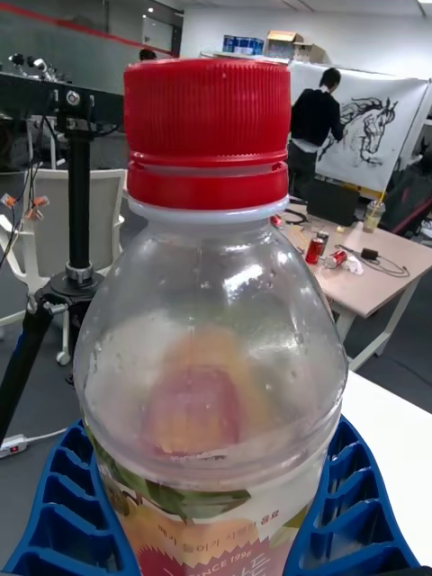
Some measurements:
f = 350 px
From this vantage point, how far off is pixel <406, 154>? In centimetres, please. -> about 508.6 cm
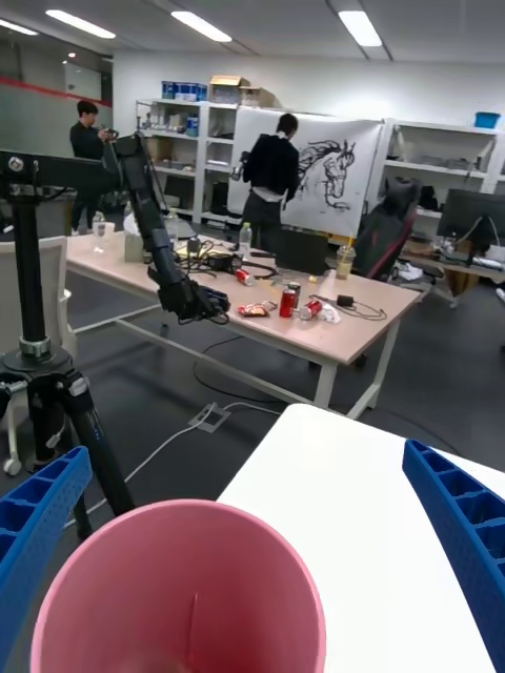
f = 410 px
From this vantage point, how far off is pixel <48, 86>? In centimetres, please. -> about 605.7 cm
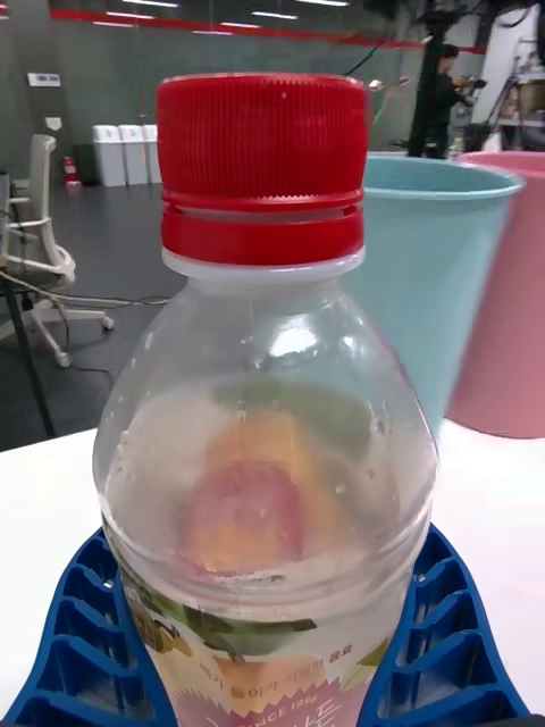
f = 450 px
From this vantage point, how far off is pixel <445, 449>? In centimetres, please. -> about 39.0 cm
